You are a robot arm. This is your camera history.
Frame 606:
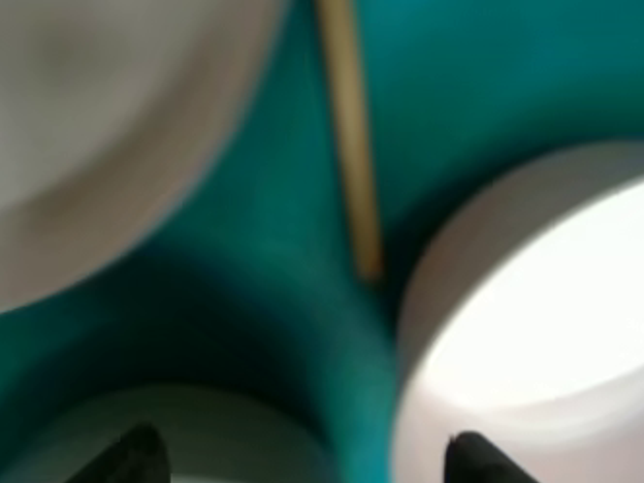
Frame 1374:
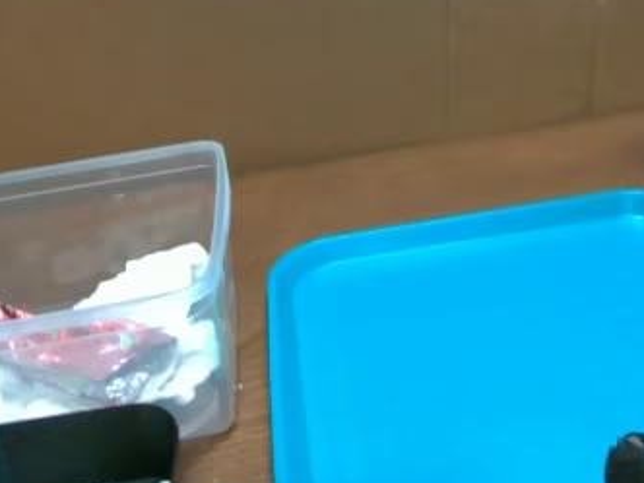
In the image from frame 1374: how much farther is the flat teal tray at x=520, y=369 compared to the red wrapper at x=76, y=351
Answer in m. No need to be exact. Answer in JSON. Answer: {"answer_m": 0.07}
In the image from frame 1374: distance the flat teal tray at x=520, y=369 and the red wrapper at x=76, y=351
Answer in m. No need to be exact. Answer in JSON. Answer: {"answer_m": 0.23}
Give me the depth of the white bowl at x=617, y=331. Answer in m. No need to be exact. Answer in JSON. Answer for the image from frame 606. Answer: {"answer_m": 0.17}
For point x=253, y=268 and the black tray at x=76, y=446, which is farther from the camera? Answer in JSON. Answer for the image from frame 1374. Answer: {"answer": "point x=253, y=268"}
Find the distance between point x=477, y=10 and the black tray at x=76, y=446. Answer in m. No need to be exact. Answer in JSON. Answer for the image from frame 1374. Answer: {"answer_m": 0.49}
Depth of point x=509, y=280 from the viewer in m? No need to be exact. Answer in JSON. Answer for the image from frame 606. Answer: {"answer_m": 0.16}
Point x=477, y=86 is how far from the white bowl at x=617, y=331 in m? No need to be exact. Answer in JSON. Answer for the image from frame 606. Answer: {"answer_m": 0.08}
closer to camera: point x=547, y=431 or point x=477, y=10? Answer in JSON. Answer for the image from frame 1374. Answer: {"answer": "point x=547, y=431"}
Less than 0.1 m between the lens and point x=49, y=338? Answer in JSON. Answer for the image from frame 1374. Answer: {"answer": false}
